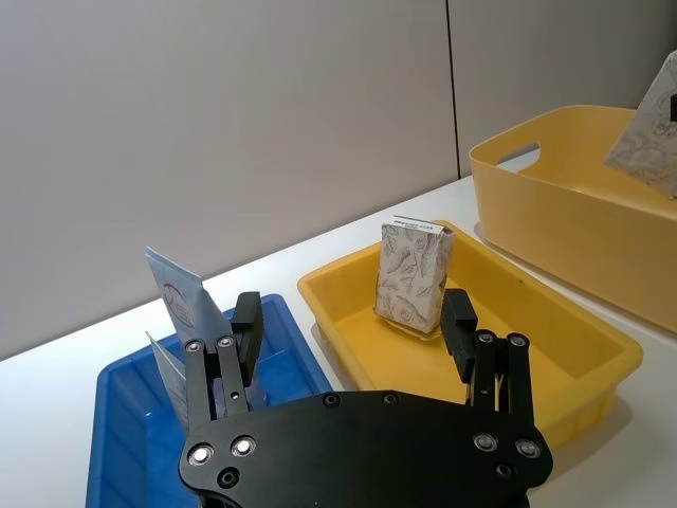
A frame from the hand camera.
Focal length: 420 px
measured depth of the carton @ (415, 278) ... 40 cm
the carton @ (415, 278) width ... 7 cm
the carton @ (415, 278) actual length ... 11 cm
